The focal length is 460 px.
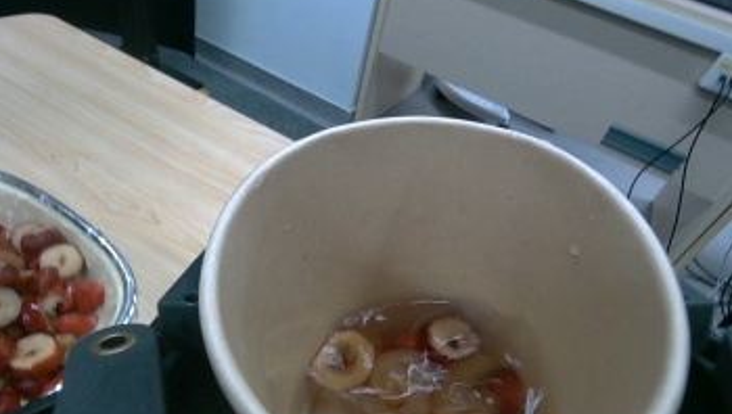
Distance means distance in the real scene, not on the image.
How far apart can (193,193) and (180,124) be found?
0.384 feet

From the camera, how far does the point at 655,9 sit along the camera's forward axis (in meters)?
1.103

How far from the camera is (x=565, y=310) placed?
3.69 inches

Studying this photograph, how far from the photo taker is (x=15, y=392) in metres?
0.159

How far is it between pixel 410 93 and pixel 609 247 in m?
2.072

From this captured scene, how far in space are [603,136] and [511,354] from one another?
140.4 cm

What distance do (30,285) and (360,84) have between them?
61.07 inches

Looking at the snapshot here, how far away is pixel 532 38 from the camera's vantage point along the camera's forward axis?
1.304 m

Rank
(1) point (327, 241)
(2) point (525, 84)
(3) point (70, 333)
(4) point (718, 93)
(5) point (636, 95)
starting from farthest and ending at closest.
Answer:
1. (2) point (525, 84)
2. (5) point (636, 95)
3. (4) point (718, 93)
4. (3) point (70, 333)
5. (1) point (327, 241)

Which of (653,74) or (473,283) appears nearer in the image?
(473,283)

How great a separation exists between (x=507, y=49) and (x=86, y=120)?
119.9cm

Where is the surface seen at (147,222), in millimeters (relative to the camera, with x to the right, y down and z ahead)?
(-180, 13, 375)

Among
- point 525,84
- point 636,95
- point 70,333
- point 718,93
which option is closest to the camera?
point 70,333

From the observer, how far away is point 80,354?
0.063 metres

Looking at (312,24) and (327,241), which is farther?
(312,24)

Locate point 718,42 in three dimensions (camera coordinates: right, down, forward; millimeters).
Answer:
(843, -392, 1077)

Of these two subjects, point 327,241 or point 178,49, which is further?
point 178,49

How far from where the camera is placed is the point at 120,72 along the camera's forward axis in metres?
0.547

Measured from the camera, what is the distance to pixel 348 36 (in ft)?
5.171

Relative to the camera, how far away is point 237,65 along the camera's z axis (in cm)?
185.4

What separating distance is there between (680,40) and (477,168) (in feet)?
4.388

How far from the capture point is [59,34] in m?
0.584

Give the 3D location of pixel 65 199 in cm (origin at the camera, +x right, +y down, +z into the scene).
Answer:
(-24.8, -0.6, 37.6)
